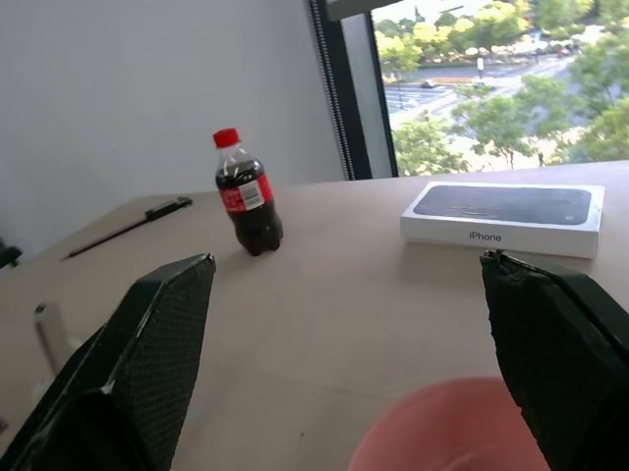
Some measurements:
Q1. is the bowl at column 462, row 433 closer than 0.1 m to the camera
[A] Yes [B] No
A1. B

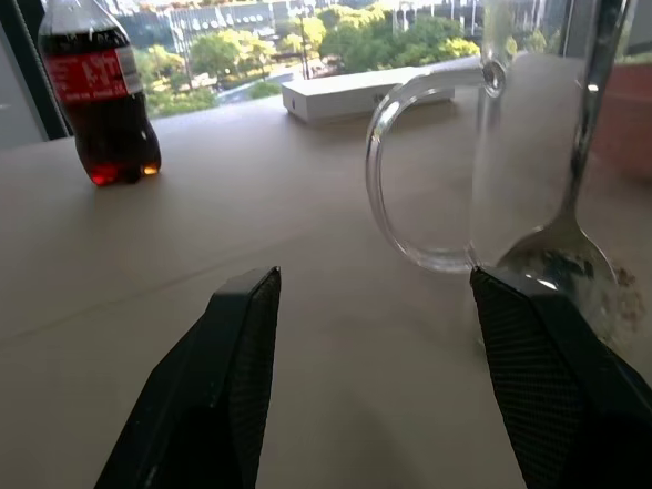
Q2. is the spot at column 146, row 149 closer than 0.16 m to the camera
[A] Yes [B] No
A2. B

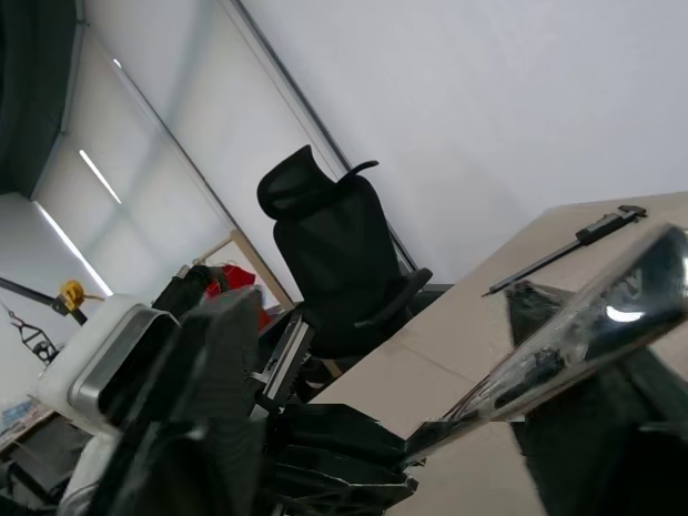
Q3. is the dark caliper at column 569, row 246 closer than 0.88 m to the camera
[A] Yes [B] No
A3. A

